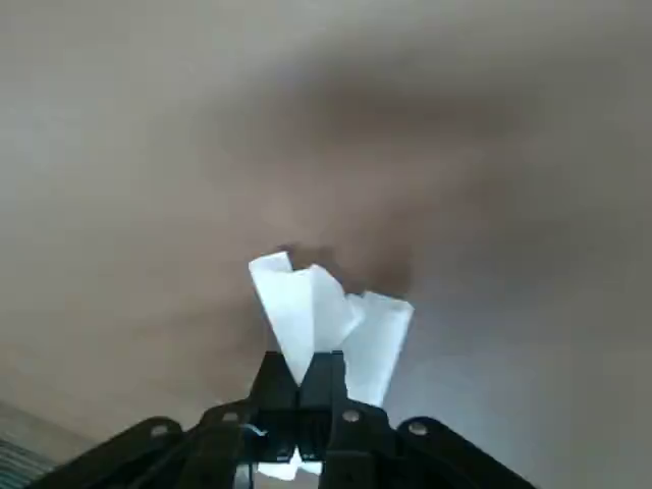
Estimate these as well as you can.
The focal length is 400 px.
Measured from the camera, the farther of the point at (270,343) and the point at (589,115) is the point at (270,343).
From the camera's viewpoint, the closer of the point at (292,221) and the point at (529,48) is the point at (529,48).
In camera coordinates, the point at (567,304) has a depth of 0.147m.
Of the point at (237,35) and the white tissue near (324,318), the more remote from the camera is the white tissue near (324,318).
From where the picture was taken, the point at (64,33) is about 0.132m away.
In the real scene, the white tissue near (324,318) and the point at (567,304) are separated by 0.092m, point to point.
